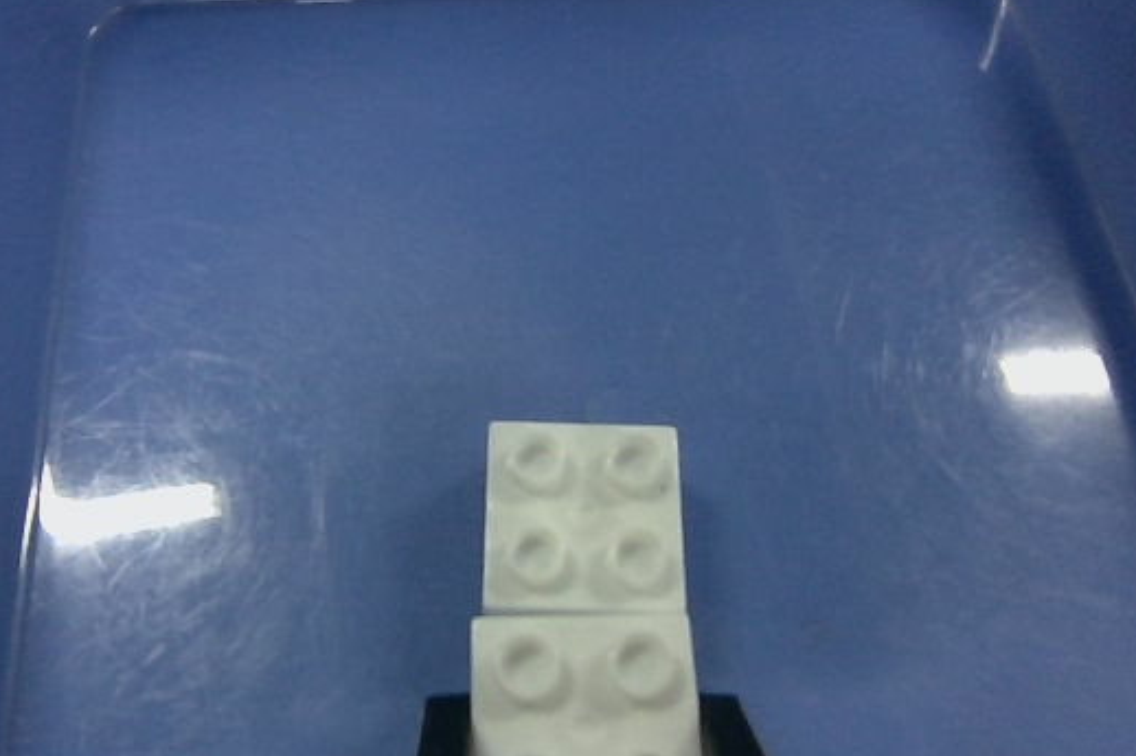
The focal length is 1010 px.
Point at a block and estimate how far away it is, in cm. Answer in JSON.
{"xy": [586, 752], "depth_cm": 13.9}
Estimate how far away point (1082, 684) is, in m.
0.172
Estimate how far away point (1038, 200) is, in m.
0.217
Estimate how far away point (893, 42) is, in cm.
23.7
